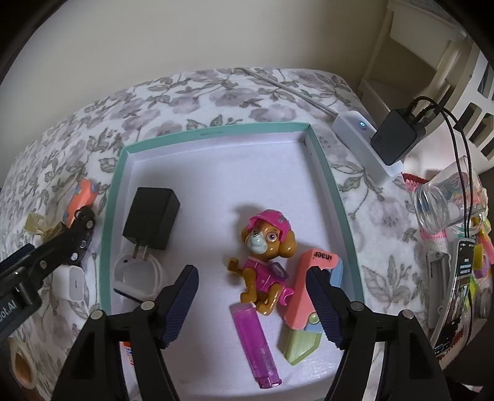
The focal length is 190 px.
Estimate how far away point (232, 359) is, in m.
0.134
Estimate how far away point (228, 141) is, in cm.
21.4
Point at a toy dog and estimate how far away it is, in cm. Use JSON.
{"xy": [265, 246], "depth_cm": 14.1}
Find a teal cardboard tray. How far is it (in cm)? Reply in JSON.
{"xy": [111, 197], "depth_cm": 16.4}
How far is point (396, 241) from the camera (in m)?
0.178
